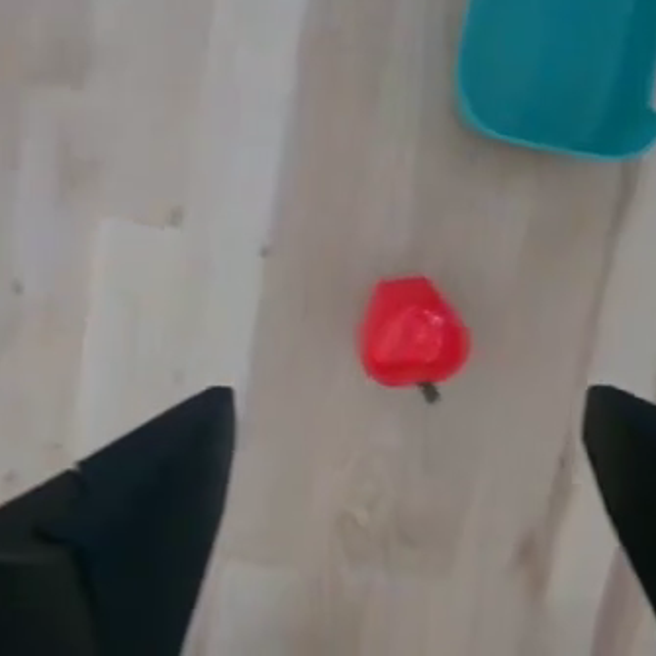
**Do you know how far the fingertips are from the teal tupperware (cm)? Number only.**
30.2

